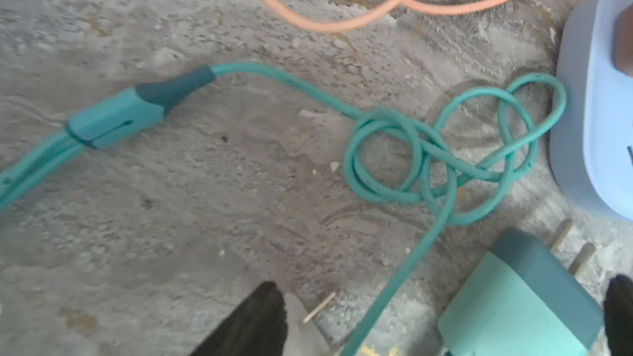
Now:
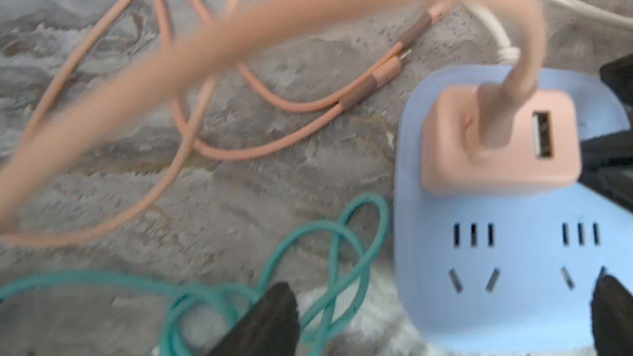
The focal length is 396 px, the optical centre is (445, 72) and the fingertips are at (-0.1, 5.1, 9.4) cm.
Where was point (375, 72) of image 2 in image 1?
out of view
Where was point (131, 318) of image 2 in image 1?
[315, 130]
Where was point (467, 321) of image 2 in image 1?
out of view
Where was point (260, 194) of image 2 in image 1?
[436, 51]
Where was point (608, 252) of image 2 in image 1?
out of view
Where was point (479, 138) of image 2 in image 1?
out of view
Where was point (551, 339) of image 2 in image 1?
out of view
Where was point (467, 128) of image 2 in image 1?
out of view
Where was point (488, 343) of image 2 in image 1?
out of view
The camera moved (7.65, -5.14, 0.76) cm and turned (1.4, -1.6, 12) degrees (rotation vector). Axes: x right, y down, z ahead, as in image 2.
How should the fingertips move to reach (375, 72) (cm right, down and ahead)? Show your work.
Same point in image 1: out of view, so can't triangulate
Estimated depth: about 17.6 cm
Right of the camera = (x - centre x) * depth / focal length = (375 - 445) * 17.6 / 396 = -3.1 cm
Down from the camera = (y - centre y) * depth / focal length = (72 - 72) * 17.6 / 396 = 0.0 cm
Offset = (right, down, depth) - fingertips = (-3.1, 0.0, 17.6) - (-0.1, 5.1, 9.4) = (-3.0, -5.1, 8.2) cm
Would closing now pinch that exact spot? no
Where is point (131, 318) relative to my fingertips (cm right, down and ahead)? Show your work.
Same point in image 1: (315, 130)
Lens distortion: small
Corrected for the turn = (315, 130) rotated by (-1.4, 1.6, -12) degrees = (342, 164)
Disparity in x = 342 - 131 = 211 px
Pixels from centre = 342 - 445 = -103 px
Depth = (focal length * move right - pixels from centre * move ahead) / disparity = (396 * 7.65 - (-103) * 0.76) / 211 = (3029.4 - (-78.28)) / 211 = 3107.68 / 211 = 14.7 cm
Right of the camera: about -11.7 cm
Down from the camera: about 8.6 cm
Offset = (right, down, depth) - fingertips = (-11.7, 8.6, 14.7) - (-0.1, 5.1, 9.4) = (-11.6, 3.5, 5.3) cm
Would closing now pinch that exact spot? no
